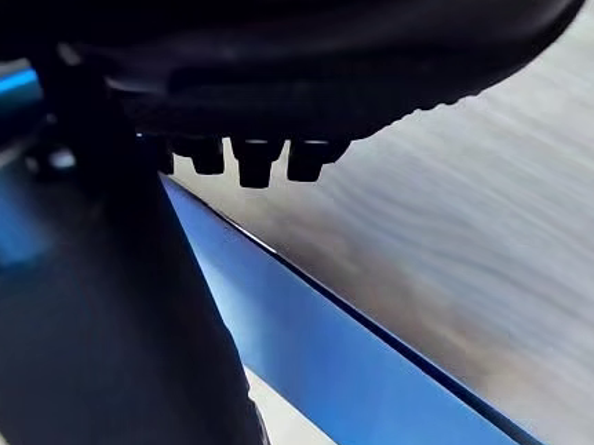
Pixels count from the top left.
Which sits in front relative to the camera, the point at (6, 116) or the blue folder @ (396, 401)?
the point at (6, 116)
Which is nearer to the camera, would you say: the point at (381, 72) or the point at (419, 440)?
the point at (381, 72)
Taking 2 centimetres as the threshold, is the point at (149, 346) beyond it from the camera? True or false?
true
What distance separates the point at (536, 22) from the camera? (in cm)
5.7 centimetres
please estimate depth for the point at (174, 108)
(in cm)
6.2 centimetres
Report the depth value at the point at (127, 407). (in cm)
6.2 centimetres
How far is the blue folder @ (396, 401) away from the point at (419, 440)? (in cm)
1.8 centimetres
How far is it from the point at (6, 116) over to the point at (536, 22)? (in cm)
6.7 centimetres
